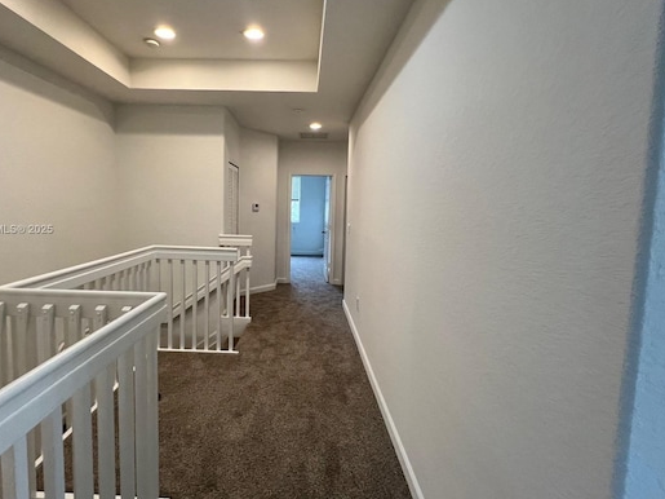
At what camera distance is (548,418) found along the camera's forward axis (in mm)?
775

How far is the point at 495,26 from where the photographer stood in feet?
3.18

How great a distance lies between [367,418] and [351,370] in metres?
0.61

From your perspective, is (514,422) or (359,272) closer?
(514,422)

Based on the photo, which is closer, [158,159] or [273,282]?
[158,159]

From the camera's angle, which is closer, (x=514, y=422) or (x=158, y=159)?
(x=514, y=422)

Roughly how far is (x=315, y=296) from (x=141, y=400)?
12.4ft

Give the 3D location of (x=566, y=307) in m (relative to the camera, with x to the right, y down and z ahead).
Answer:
(0.45, 0.11, 0.72)

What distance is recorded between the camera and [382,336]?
7.32ft

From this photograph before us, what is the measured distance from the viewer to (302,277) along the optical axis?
6.32 m

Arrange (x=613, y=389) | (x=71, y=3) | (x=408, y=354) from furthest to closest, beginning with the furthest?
(x=71, y=3)
(x=408, y=354)
(x=613, y=389)

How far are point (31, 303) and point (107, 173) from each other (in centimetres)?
240

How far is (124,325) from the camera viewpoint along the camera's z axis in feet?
3.69

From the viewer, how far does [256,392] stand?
2391mm

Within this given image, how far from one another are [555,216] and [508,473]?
2.09 feet

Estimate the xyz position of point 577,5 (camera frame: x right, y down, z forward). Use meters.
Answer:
(0.46, -0.47, 0.68)

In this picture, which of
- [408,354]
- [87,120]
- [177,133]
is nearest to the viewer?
[408,354]

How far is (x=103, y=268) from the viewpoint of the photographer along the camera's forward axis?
2247 millimetres

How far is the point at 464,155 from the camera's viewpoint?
115cm

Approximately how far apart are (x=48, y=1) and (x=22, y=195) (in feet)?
4.35

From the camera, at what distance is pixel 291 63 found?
3106 millimetres

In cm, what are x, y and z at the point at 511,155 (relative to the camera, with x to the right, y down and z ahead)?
(44, -24, 90)

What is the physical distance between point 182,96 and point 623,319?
146 inches
